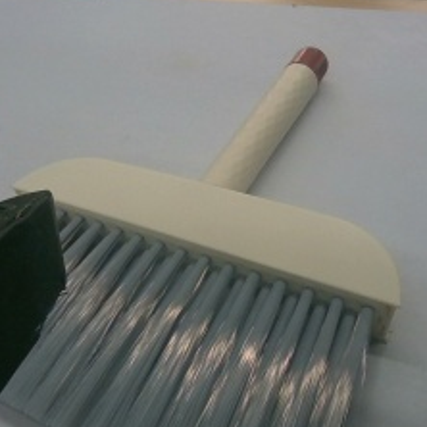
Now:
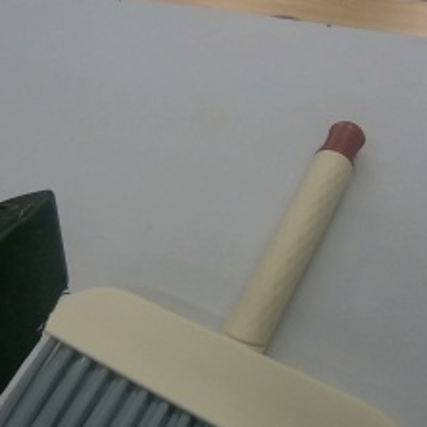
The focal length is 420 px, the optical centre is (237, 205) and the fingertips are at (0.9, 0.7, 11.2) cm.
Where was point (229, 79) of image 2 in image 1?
[204, 39]
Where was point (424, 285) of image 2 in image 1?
[388, 164]
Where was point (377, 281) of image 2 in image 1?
[344, 161]
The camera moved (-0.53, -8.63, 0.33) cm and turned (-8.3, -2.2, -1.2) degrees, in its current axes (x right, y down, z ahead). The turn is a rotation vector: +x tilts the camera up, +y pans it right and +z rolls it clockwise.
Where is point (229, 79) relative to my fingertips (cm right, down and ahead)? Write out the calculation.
In image 1: (204, 39)
Lens distortion: small
With the camera's turn undone = (204, 39) rotated by (8.3, 2.2, 1.2) degrees = (223, -36)
Shift in y = -36 - 79 = -115 px
Pixels from centre = -36 - 205 = -241 px
Depth = (focal length · move down - pixels from centre · move ahead) / shift = (420 · (-8.63) - (-241) · 0.33) / (-115) = (-3624.6 - (-79.53)) / (-115) = -3545.07 / (-115) = 30.8 cm
Right of the camera = (x - centre x) · depth / focal length = (229 - 237) · 30.8 / 420 = -0.6 cm
Down from the camera = (y - centre y) · depth / focal length = (79 - 205) · 30.8 / 420 = -9.2 cm
From the fingertips = (right, down, depth) - fingertips = (-0.6, -9.2, 30.8) - (0.9, 0.7, 11.2) = (-1.5, -9.9, 19.6) cm
Is that point where the fingertips would close? no
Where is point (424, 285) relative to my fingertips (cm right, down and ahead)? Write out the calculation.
In image 1: (388, 164)
Lens distortion: small
With the camera's turn undone = (388, 164) rotated by (8.3, 2.2, 1.2) degrees = (412, 104)
Shift in y = 104 - 285 = -181 px
Pixels from centre = 104 - 205 = -101 px
Depth = (focal length · move down - pixels from centre · move ahead) / shift = (420 · (-8.63) - (-101) · 0.33) / (-181) = (-3624.6 - (-33.33)) / (-181) = -3591.27 / (-181) = 19.8 cm
Right of the camera = (x - centre x) · depth / focal length = (424 - 237) · 19.8 / 420 = 8.8 cm
Down from the camera = (y - centre y) · depth / focal length = (285 - 205) · 19.8 / 420 = 3.8 cm
From the fingertips = (right, down, depth) - fingertips = (8.8, 3.8, 19.8) - (0.9, 0.7, 11.2) = (7.9, 3.1, 8.6) cm
Is that point where the fingertips would close? no
